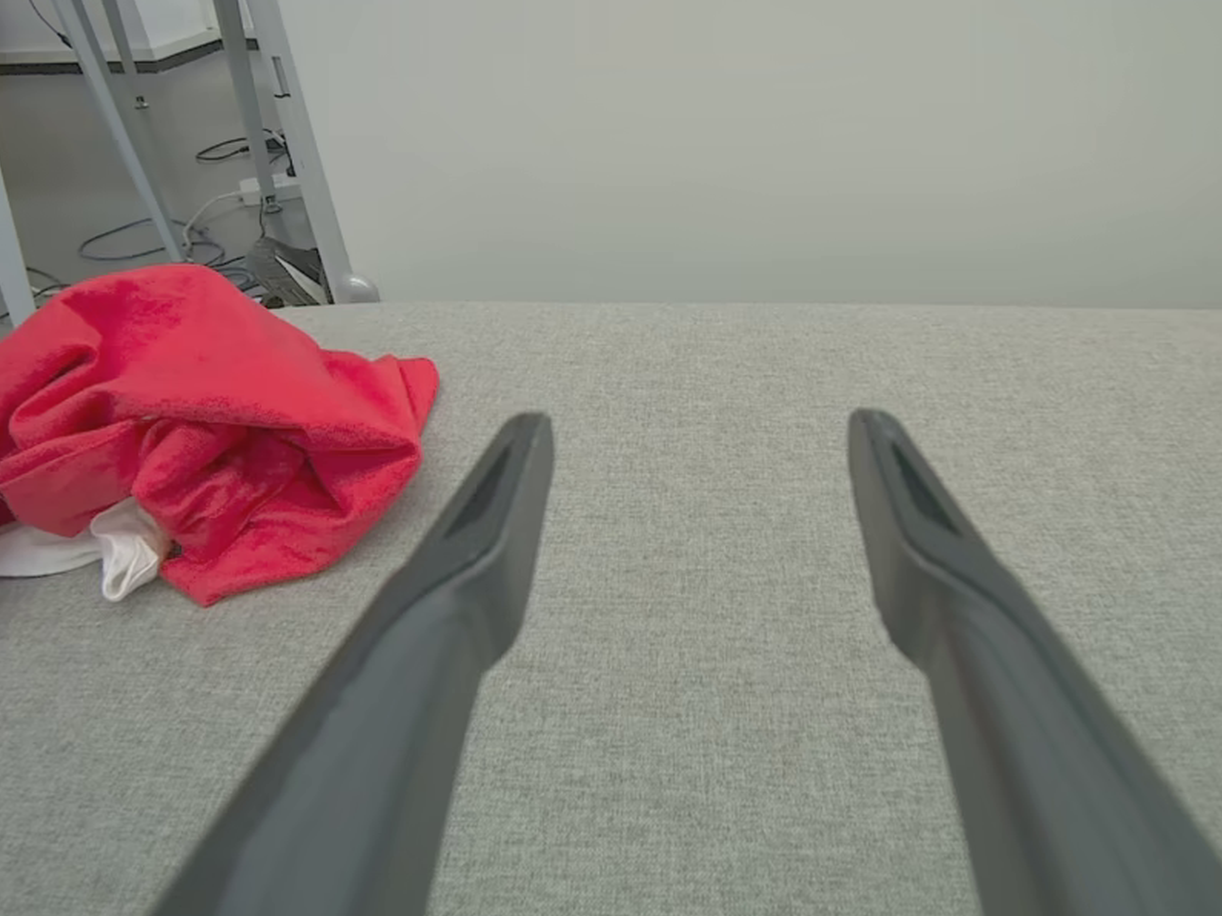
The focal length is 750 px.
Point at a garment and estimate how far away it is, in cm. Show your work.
Pixel: (157, 431)
Endpoints: (34, 315), (124, 594)
Span in pixels = √((124 - 34)² + (594 - 315)²) = 293 px
Physical span ≈ 11.1 cm
Depth = focal length · physical span / span in pixels = 750 · 11.1 / 293 = 28.4 cm
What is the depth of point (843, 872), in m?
0.20
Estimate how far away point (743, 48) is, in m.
0.60
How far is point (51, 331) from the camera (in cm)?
27.6
